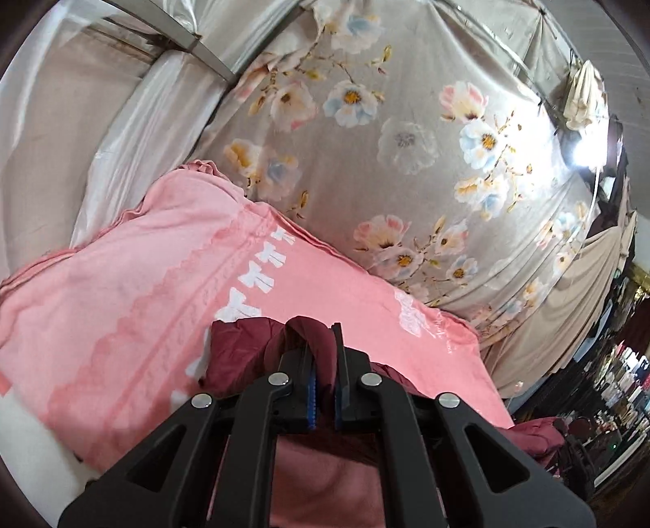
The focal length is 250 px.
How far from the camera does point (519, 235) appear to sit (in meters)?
0.931

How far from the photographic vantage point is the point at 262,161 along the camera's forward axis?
2.647 feet

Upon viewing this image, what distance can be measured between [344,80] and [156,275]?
2.487 ft

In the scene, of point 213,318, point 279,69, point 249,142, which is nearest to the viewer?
point 213,318

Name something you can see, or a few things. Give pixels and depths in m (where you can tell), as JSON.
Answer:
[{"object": "maroon garment", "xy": [240, 350]}, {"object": "grey floral sheet", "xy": [387, 142], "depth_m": 0.734}, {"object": "pink blanket", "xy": [121, 285], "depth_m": 0.341}]

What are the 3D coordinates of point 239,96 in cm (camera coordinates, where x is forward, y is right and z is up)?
(61.8, -26.6, 52.2)

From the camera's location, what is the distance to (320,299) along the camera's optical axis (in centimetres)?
73.0

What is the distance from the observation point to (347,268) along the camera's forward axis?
972 millimetres

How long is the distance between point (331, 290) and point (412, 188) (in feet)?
1.467

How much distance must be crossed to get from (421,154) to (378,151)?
14.9 cm

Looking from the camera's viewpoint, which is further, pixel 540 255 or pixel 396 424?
pixel 540 255

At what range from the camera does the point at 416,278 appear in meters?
1.080

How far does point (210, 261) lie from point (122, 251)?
22.5 centimetres

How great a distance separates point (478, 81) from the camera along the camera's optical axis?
588mm

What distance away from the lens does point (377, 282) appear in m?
1.016

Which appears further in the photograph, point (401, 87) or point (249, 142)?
point (249, 142)

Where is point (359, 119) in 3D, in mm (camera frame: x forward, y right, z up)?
(705, 110, 464)

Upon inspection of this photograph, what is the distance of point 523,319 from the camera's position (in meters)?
0.979
